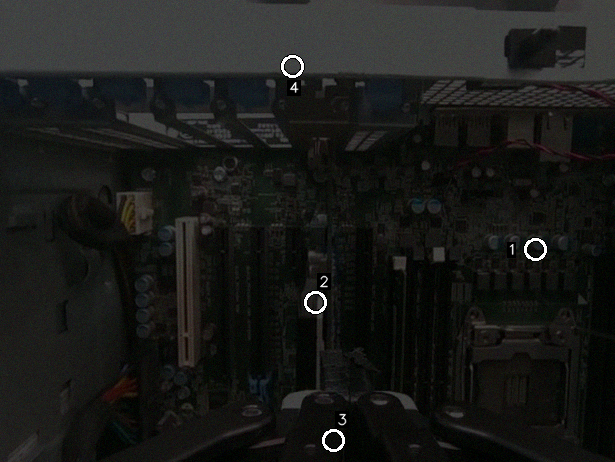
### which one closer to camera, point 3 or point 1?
point 3

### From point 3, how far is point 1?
~8.2 inches

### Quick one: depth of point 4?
~4.1 inches

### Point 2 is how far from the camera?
~7.4 inches

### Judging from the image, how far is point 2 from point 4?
~4.4 inches

